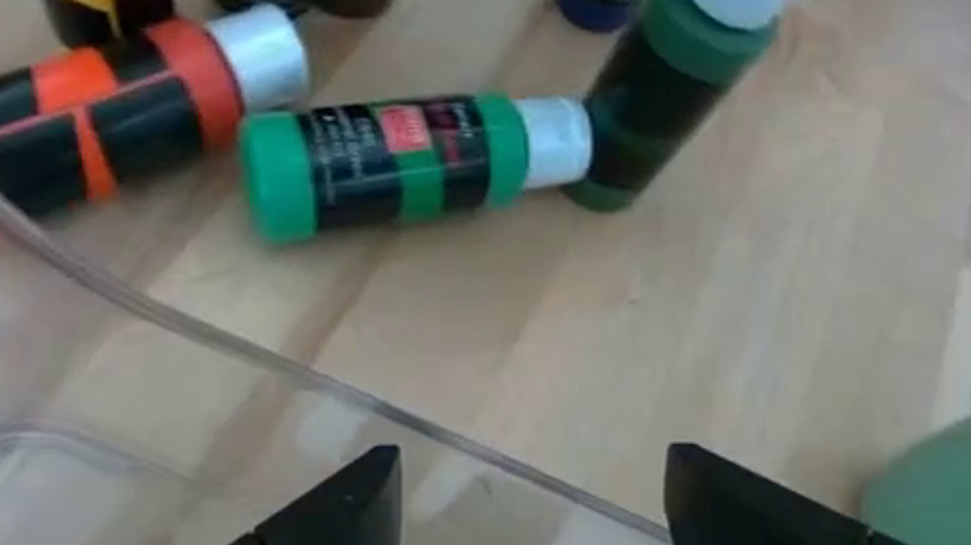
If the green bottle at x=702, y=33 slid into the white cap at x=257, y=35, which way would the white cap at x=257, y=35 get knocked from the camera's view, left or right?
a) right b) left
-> b) left
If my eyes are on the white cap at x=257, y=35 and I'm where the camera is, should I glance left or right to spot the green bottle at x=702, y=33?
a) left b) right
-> b) right
